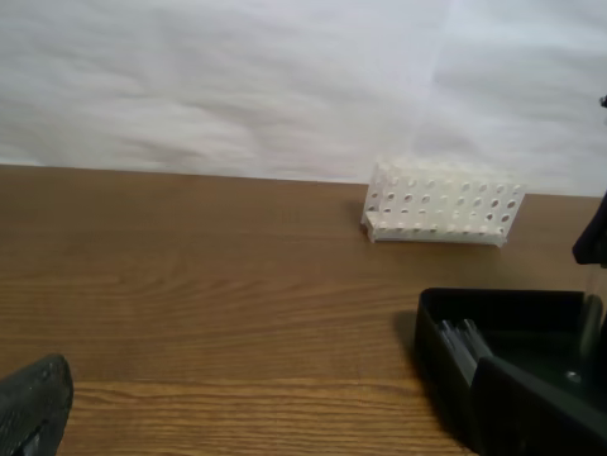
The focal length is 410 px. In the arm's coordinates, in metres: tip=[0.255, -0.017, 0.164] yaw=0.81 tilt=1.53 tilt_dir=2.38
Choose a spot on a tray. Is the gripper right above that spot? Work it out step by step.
Tray: pixel (505, 404)
Going straight down, the gripper lands: below the image
Error right in the image ≈ 0.047 m
Error up in the image ≈ -0.012 m, ignoring height (the point only appears above the landing spot because of the viewpoint)
Image right, in the arm's axes = (cos(yaw), sin(yaw)) = (cos(0.81), sin(0.81)) = (0.689, 0.724)
Image up, in the arm's axes = (-sin(yaw), cos(yaw)) = (-0.724, 0.689)
Move = error right × image right + error up × image up = 0.047 × (0.689, 0.724) + (-0.012) × (-0.724, 0.689) = (0.041, 0.026) m
Target = tip + move = (0.255, -0.017) + (0.041, 0.026) = (0.296, 0.009) m
Distance to move = √(0.041² + 0.026²) = 0.049 m
Lined up (within 0.02 m)? 0.049 ≥ 0.02, so no
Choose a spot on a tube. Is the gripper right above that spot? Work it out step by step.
Tube: pixel (591, 313)
Going straight down, the gripper lands: below the image
Error right in the image ≈ 0.266 m
Error up in the image ≈ 0.194 m
Image right, in the arm's axes = (cos(yaw), sin(yaw)) = (cos(0.81), sin(0.81)) = (0.689, 0.724)
Image up, in the arm's axes = (-sin(yaw), cos(yaw)) = (-0.724, 0.689)
Move = error right × image right + error up × image up = 0.266 × (0.689, 0.724) + 0.194 × (-0.724, 0.689) = (0.043, 0.326) m
Target = tip + move = (0.255, -0.017) + (0.043, 0.326) = (0.298, 0.309) m
Distance to move = √(0.043² + 0.326²) = 0.329 m
Lined up (within 0.02 m)? 0.329 ≥ 0.02, so no
